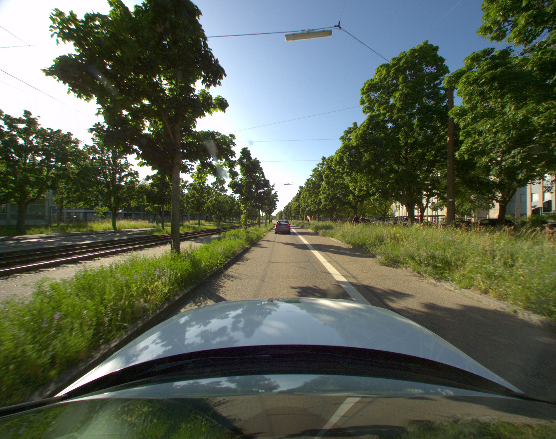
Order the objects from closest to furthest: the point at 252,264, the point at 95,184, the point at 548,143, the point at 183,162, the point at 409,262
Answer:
the point at 409,262, the point at 183,162, the point at 252,264, the point at 548,143, the point at 95,184

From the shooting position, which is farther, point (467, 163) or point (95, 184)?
point (95, 184)

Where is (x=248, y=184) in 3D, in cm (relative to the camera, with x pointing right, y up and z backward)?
(-270, 272, -1667)

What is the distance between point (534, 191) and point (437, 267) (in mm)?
65713

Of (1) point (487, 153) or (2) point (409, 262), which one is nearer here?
(2) point (409, 262)

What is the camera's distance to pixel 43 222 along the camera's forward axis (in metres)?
33.3

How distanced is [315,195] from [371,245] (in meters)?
31.5

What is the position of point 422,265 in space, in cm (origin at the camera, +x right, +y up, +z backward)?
(359, -120, -532)

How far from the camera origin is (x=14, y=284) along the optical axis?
4.57 m

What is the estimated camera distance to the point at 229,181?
16851mm

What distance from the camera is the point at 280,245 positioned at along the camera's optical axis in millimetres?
12295

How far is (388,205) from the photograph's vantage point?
38410 millimetres

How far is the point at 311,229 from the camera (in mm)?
25979

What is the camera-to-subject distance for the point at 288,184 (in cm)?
3795

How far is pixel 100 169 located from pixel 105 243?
915 inches

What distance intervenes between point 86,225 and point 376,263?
151 feet

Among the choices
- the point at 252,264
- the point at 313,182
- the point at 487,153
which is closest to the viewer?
the point at 252,264

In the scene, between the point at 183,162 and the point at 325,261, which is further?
the point at 325,261

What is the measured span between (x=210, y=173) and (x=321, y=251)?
622cm

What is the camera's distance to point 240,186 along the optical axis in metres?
16.5

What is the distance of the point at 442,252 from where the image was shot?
555cm

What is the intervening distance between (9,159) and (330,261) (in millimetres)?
31863

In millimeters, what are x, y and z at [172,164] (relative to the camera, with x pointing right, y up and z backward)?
(-3239, 1572, -6167)
